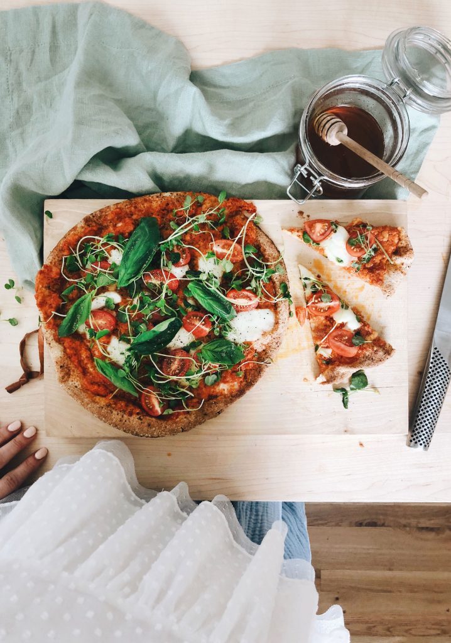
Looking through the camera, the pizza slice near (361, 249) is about 66.1 cm away.
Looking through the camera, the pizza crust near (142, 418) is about 64.5 cm away.
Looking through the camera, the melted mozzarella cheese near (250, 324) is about 66.0 cm away.
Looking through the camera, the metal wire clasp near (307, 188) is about 69.2 cm away.
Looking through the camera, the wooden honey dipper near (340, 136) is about 63.5 cm away.
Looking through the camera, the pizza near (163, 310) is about 65.7 cm away.
